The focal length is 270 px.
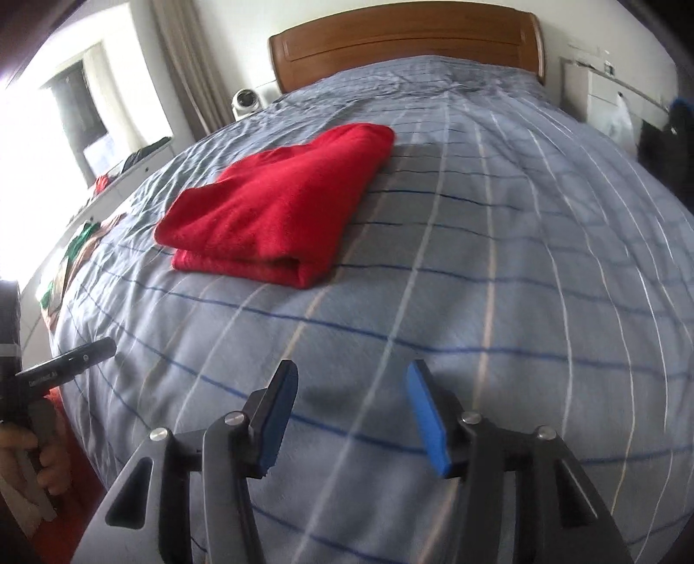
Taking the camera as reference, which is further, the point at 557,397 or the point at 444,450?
the point at 557,397

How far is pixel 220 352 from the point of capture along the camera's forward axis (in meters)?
0.148

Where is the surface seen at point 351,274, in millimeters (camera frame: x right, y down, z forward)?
(1, -15, 167)

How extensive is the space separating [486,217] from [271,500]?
0.752ft

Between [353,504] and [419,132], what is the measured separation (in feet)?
1.431

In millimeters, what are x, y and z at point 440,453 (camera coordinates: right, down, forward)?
(26, 45, 65)

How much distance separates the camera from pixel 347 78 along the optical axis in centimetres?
103.8

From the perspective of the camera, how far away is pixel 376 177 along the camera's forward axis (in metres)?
0.252

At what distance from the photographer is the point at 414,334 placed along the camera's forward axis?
0.132m

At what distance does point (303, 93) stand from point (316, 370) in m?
1.526

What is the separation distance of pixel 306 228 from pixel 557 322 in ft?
0.537

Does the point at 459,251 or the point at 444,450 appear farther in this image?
the point at 459,251

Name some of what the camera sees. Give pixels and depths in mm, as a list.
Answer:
- grey striped bedcover [477, 269]: 151 mm

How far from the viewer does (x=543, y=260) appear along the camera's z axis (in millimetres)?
146

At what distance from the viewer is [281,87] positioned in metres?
1.451

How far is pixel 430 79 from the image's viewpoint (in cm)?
82.3

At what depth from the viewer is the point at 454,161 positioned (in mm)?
254

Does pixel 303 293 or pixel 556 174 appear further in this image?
pixel 556 174
